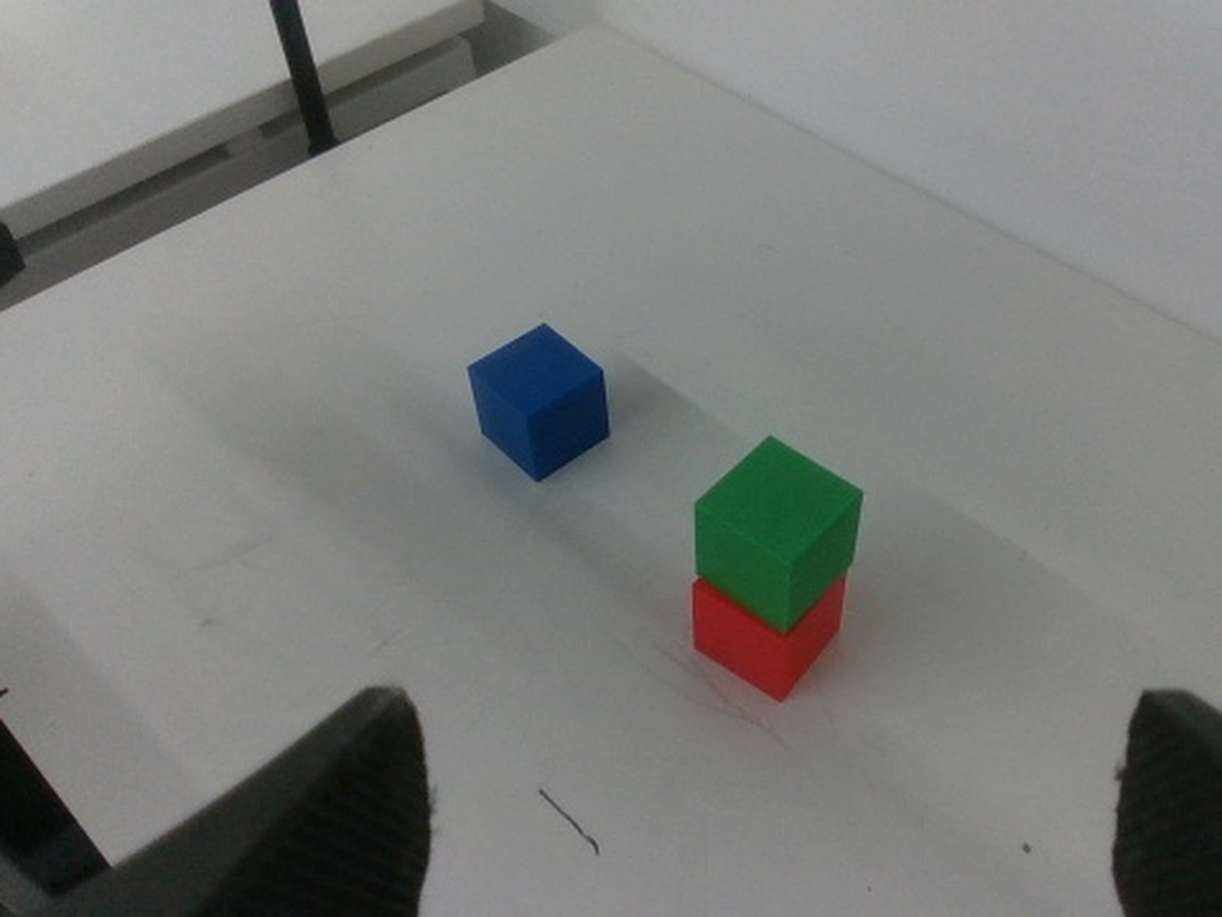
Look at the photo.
With x counting up from the image's left edge, would assigning the blue cube at (533, 380)'s x to the red cube at (765, 653) by mistake give an x that is too large or too small?
A) too large B) too small
B
From the camera's viewpoint, would 'go left of the green cube at (777, 513)' be a good hint for finding the blue cube at (533, 380)?
A) no B) yes
B
If rows were numbered upward starting from the bottom edge, which of the green cube at (777, 513) or the red cube at (765, 653) would be in a higher-numbered row?
A) the green cube B) the red cube
A
